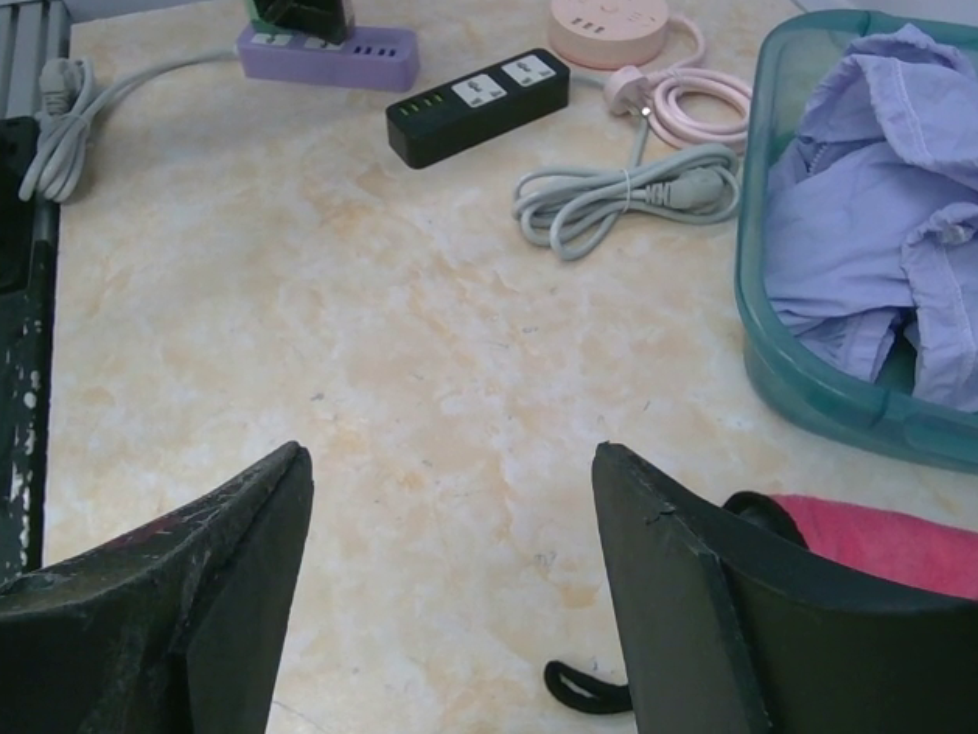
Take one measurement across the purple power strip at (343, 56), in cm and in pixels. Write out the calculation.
Physical size ≈ 16.4 cm
Opposite edges: (238, 52), (418, 60)
Size in pixels = √((418 − 238)² + (60 − 52)²) = 180 px
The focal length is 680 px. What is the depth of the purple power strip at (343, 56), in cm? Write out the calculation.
Distance = focal length × physical size / size in pixels = 680 × 16.4 / 180 = 62.0 cm
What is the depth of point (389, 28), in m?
0.652
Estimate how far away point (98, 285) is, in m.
0.478
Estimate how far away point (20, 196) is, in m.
0.502
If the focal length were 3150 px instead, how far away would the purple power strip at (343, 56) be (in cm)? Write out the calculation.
Distance = focal length × physical size / size in pixels = 3150 × 16.4 / 180 = 287.0 cm
